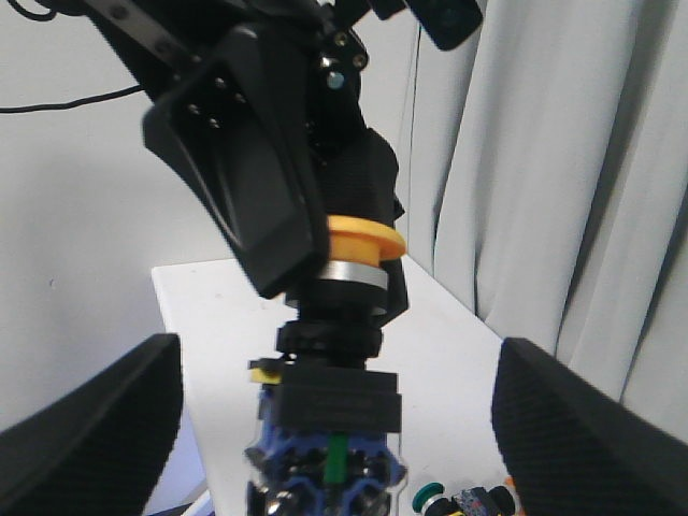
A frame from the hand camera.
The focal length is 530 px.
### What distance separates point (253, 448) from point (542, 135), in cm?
65.5 cm

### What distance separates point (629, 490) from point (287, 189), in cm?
9.7 cm

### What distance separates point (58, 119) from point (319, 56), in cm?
67.4 cm

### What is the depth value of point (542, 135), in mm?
706 mm

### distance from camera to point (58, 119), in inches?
28.8 in

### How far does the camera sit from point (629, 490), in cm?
7.6 cm

